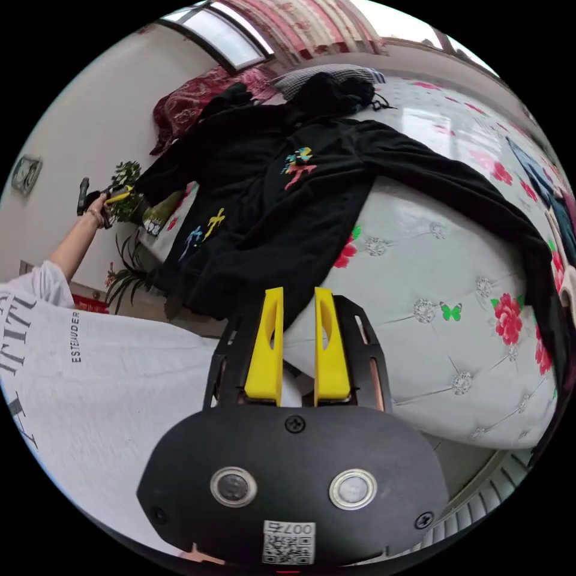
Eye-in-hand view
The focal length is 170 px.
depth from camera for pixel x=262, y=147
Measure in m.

0.480 metres

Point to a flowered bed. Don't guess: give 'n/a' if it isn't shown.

x=432, y=300

